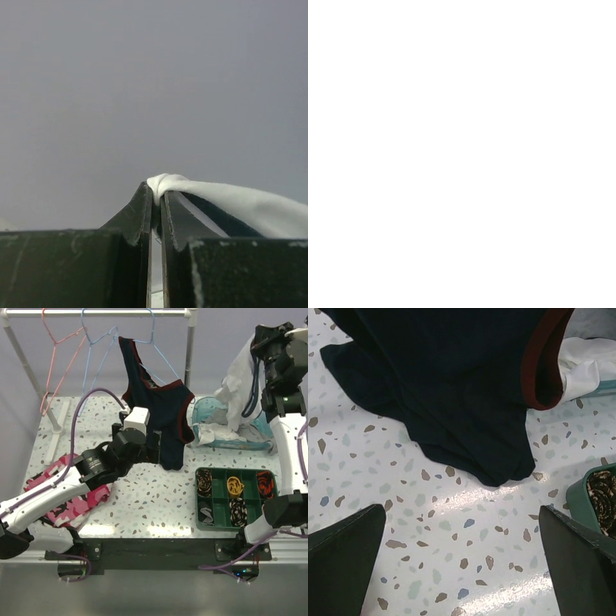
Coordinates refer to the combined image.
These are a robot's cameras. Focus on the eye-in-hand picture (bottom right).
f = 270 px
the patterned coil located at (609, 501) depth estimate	38.9 centimetres
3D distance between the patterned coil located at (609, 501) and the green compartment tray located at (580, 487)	6.1 centimetres
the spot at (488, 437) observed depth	39.7 centimetres
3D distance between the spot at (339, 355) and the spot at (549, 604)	52.8 centimetres
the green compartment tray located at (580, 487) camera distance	37.0 centimetres
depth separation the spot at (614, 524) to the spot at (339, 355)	9.4 centimetres
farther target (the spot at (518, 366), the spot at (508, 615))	the spot at (508, 615)
